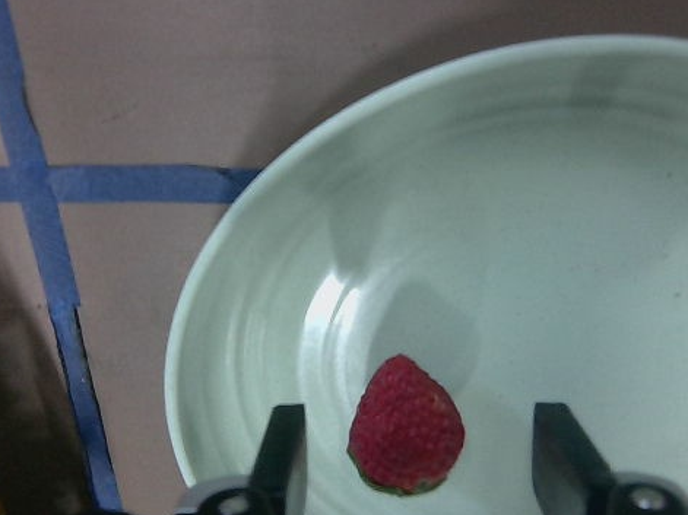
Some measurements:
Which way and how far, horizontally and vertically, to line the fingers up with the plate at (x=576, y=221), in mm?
right: 38, up: 49
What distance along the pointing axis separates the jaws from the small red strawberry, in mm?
11
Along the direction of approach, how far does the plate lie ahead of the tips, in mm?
19
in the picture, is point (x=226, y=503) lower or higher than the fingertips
lower
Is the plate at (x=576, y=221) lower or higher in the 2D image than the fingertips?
higher
